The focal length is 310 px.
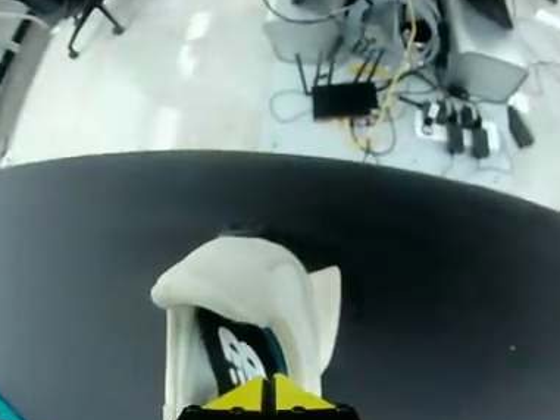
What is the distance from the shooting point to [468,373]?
17.3 cm

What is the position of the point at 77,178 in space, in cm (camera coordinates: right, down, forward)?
(-21.9, -4.3, 28.6)

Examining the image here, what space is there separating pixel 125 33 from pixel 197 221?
5.717 ft

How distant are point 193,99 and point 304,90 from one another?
49.4 cm

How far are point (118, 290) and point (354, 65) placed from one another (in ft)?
3.071

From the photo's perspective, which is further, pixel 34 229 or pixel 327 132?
pixel 327 132

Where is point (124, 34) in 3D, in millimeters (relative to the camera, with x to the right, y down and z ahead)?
(-849, -1033, 1395)

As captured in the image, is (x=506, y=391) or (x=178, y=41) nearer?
(x=506, y=391)

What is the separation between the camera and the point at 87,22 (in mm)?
1548

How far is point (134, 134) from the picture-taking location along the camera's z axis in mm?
1226

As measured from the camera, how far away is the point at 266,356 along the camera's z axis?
0.415ft

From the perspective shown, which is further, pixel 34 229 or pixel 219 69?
pixel 219 69

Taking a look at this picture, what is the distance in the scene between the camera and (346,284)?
206 millimetres

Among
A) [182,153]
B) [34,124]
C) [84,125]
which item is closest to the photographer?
[182,153]

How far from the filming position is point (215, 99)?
1.150 meters

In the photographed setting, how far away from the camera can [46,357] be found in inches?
10.37

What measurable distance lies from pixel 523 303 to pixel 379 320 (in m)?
0.118

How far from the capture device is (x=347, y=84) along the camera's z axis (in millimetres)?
900

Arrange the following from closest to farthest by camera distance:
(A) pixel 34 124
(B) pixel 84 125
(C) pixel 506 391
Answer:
1. (C) pixel 506 391
2. (B) pixel 84 125
3. (A) pixel 34 124

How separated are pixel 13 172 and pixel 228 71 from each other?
0.982m

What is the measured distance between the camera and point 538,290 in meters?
0.170

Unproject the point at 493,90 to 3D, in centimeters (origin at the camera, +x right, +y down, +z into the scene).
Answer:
(64.6, -39.7, 74.2)

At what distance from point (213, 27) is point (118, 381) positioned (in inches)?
56.45
